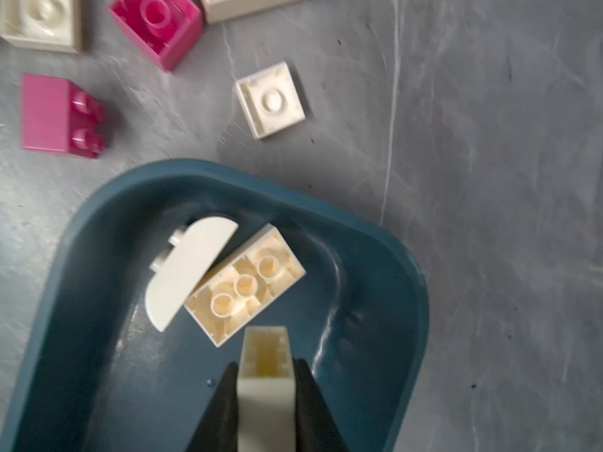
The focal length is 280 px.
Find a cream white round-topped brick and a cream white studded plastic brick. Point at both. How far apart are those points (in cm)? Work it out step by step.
Cream white round-topped brick: at (192, 272), depth ≈ 13.9 cm
Cream white studded plastic brick: at (264, 391), depth ≈ 7.1 cm
Gap across the image ≈ 3.9 cm
Depth gap = 13.9 - 7.1 = 6.8 cm
Distance = √(gap across the image² + depth gap²) = √(3.9² + 6.8²) = 7.8 cm
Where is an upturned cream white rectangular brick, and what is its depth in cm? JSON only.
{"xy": [246, 284], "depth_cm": 15.6}
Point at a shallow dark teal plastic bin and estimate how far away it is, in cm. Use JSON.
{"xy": [89, 234], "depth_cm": 10.8}
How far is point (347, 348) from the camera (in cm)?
17.7
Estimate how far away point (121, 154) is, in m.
0.162
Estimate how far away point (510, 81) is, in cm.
20.3
